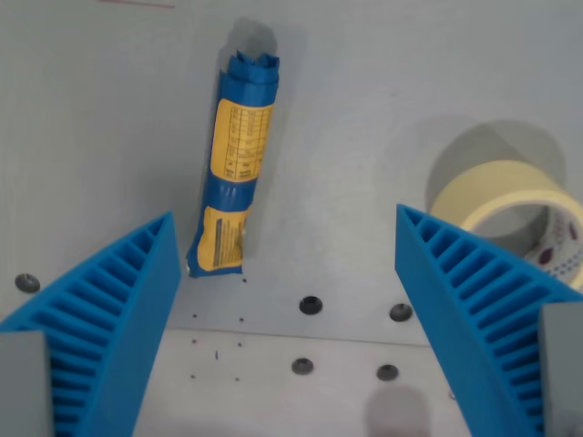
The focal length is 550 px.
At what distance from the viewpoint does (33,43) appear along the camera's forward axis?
329mm

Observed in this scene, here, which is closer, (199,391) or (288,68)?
(288,68)

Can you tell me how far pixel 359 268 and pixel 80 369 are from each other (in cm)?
31.5

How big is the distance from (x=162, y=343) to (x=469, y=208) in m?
0.25

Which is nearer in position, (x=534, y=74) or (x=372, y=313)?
(x=534, y=74)

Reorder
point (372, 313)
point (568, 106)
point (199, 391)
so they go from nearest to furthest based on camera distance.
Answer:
1. point (568, 106)
2. point (372, 313)
3. point (199, 391)

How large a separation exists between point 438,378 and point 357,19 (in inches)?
11.40

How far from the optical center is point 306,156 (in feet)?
1.18

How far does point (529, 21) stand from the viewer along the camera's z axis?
0.32 metres

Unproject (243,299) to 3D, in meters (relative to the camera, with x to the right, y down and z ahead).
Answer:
(-0.038, 0.057, 0.413)

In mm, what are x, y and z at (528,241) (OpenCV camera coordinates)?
(167, 12, 395)

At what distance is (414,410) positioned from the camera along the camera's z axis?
18.46 inches

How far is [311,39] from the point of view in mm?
327

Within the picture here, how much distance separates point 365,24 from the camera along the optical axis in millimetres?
324

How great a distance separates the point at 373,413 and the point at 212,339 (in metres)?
0.15

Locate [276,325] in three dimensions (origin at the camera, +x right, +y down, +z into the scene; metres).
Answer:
(-0.013, 0.078, 0.423)

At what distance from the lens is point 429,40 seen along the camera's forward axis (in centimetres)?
32.8

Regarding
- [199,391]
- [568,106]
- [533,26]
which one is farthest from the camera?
[199,391]

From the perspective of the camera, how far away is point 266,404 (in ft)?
1.52

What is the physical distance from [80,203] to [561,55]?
1.054ft

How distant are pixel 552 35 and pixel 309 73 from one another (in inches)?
5.70

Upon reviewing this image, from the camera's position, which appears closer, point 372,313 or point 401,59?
point 401,59

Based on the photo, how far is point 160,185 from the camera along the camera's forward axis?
37.1cm
